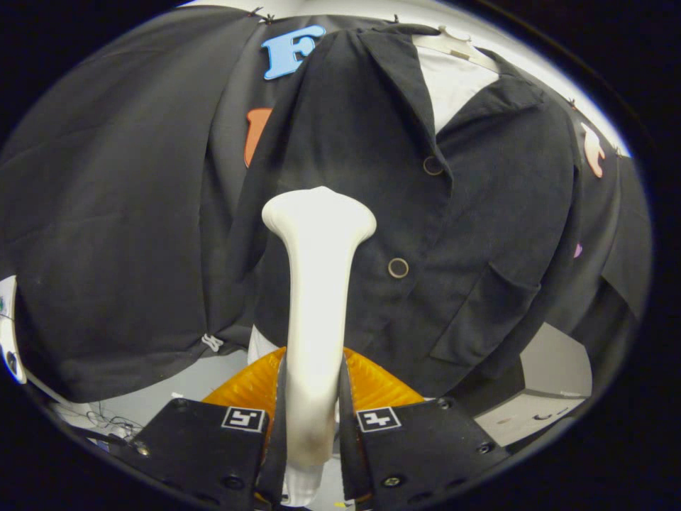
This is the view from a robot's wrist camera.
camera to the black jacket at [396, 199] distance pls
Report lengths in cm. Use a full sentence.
From the viewpoint of this photo, the black jacket at [396, 199] is 22.6 centimeters away.

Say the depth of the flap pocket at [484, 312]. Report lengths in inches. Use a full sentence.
In camera coordinates, the flap pocket at [484, 312] has a depth of 9.4 inches.

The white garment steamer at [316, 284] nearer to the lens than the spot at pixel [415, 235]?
Yep.

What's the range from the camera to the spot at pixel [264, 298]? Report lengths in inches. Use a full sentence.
The spot at pixel [264, 298] is at a depth of 12.6 inches.

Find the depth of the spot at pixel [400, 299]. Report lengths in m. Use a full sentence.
The distance from the camera to the spot at pixel [400, 299] is 0.253 meters.

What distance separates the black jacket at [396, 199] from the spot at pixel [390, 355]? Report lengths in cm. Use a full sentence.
The Euclidean distance from the black jacket at [396, 199] to the spot at pixel [390, 355] measures 22.8 centimeters.

